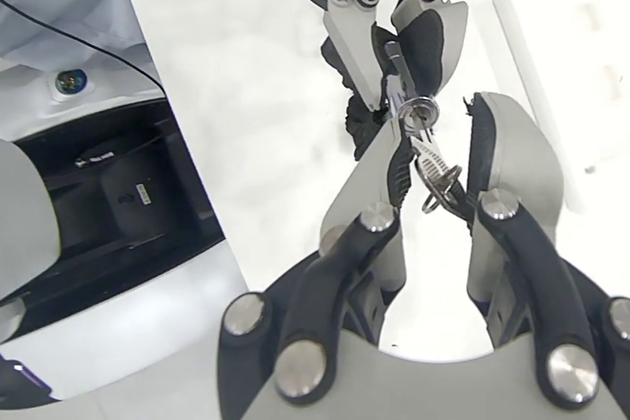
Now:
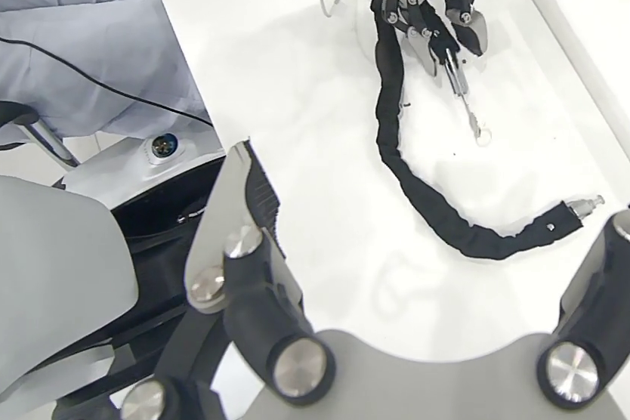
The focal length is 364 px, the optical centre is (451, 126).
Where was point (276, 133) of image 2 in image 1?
[232, 95]
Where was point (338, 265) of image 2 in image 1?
[288, 229]
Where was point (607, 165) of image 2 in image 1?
hidden
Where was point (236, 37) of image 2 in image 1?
out of view
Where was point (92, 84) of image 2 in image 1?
out of view
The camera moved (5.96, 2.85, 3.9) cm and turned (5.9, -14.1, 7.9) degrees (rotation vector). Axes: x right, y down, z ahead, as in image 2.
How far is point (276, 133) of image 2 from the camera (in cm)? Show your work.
Same point in image 1: (232, 95)
Lens distortion: small
With the camera's turn undone = (232, 95) rotated by (-5.9, 14.1, -7.9) degrees = (340, 155)
Shift in x = 340 - 276 = 64 px
Pixels from centre = 340 - 451 = -111 px
Depth = (focal length · move right - pixels from centre · move ahead) / shift = (364 · 5.96 - (-111) · 3.9) / 64 = (2169.44 - (-432.9)) / 64 = 2602.34 / 64 = 40.7 cm
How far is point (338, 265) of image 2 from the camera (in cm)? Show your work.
Same point in image 1: (288, 229)
Lens distortion: small
With the camera's turn undone = (288, 229) rotated by (-5.9, 14.1, -7.9) degrees = (400, 277)
Shift in x = 400 - 338 = 62 px
Pixels from centre = 400 - 451 = -51 px
Depth = (focal length · move right - pixels from centre · move ahead) / shift = (364 · 5.96 - (-51) · 3.9) / 62 = (2169.44 - (-198.9)) / 62 = 2368.34 / 62 = 38.2 cm
